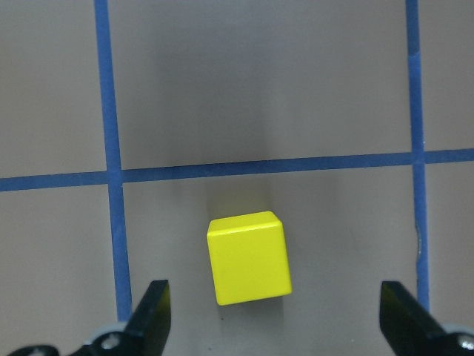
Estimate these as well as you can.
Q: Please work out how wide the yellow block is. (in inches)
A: 1.9 in or so.
